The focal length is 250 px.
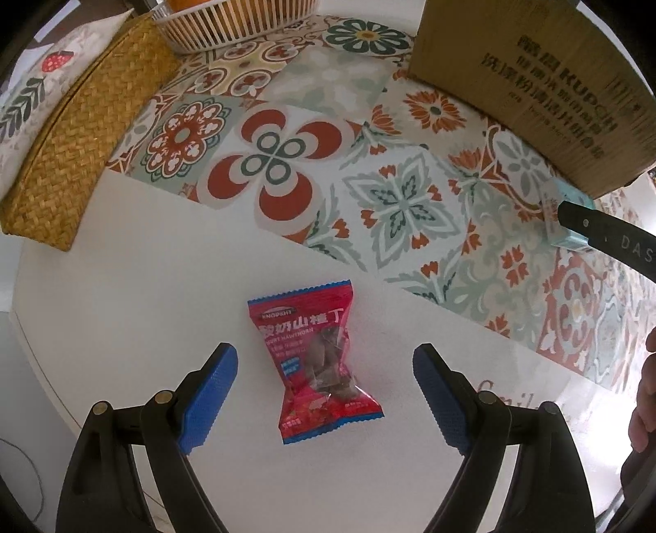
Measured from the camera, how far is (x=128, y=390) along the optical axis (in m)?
0.140

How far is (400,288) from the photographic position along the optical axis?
0.143 m

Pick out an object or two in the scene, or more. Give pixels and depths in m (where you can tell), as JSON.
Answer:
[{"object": "red snack packet", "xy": [320, 365], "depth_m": 0.115}, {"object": "woven straw case", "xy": [78, 135]}, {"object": "cardboard box", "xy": [533, 82]}]

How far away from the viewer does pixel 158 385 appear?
5.51 inches

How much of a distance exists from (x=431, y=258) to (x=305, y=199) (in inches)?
3.37

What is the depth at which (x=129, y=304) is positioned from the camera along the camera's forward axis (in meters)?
0.148

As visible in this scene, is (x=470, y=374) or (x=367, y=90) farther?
(x=367, y=90)

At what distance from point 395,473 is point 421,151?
0.735 feet

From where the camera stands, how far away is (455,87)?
0.144 m

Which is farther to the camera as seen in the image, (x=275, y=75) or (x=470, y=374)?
(x=275, y=75)

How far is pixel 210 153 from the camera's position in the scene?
0.159 metres

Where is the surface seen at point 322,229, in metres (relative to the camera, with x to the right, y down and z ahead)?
(-0.001, -0.029, 0.148)

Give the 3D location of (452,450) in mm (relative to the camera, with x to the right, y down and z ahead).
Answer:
(89, 119, 128)

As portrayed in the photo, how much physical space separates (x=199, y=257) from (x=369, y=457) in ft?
0.560

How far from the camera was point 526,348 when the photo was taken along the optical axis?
0.134 metres

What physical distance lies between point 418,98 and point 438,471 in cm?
29.0

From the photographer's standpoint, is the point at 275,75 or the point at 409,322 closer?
the point at 409,322

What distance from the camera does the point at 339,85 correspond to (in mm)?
163
